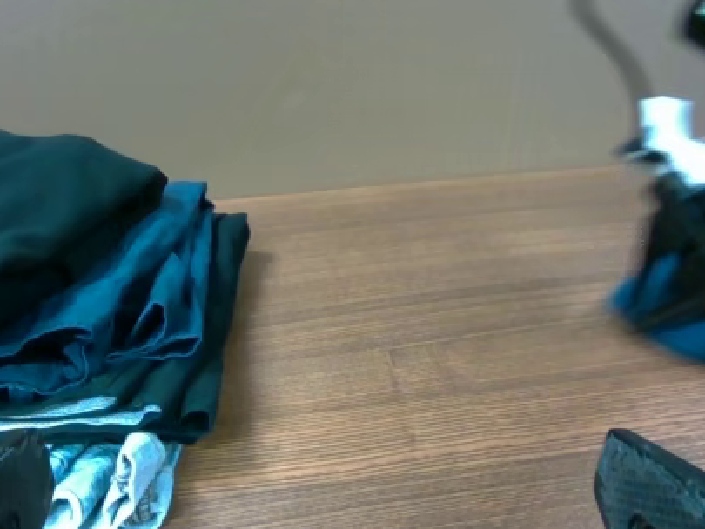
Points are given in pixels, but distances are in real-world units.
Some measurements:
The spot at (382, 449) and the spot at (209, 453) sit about 95 millimeters from each other.
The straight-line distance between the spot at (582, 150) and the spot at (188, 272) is 479 millimeters.
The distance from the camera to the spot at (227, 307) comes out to 387 millimeters.
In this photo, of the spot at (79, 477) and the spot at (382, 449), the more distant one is the spot at (382, 449).
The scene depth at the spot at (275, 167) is 594 millimeters.
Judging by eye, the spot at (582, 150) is 640 millimeters from the camera.
